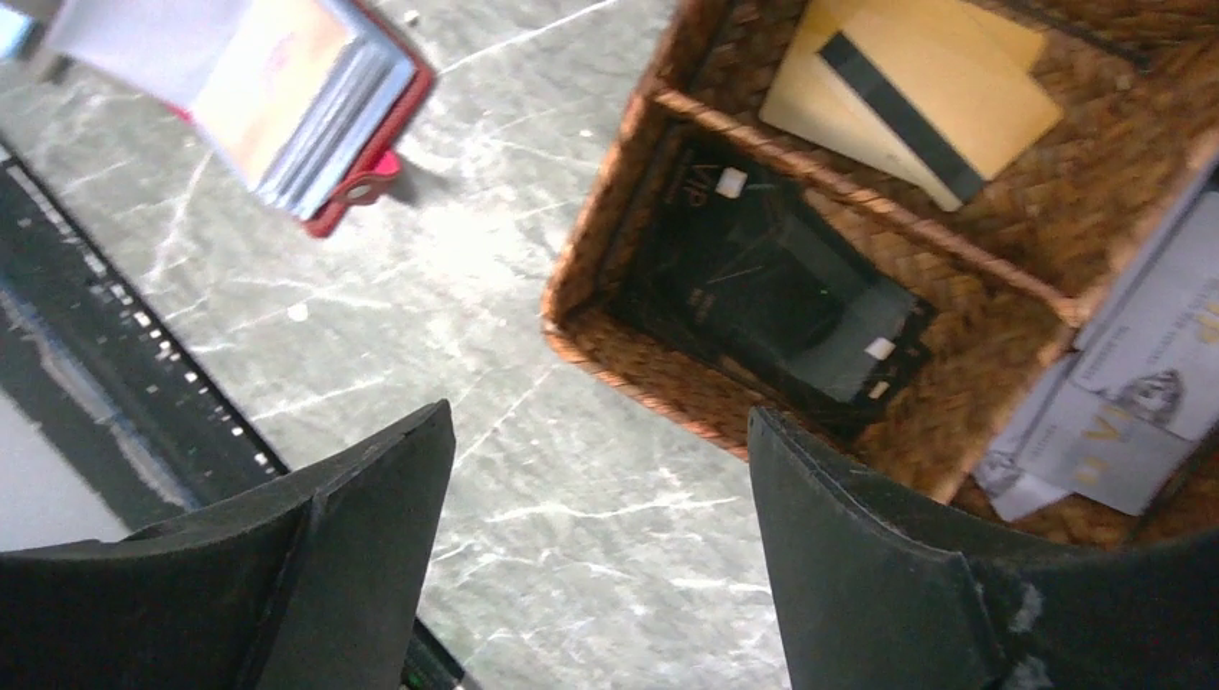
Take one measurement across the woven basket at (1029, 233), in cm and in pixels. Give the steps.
Actual size ≈ 15.4 cm
Edges: (641, 80), (1108, 287)
Size in pixels = √((1108 − 641)² + (287 − 80)²) = 511 px
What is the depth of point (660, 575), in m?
0.321
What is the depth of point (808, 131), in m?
0.258
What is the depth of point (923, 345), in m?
0.267
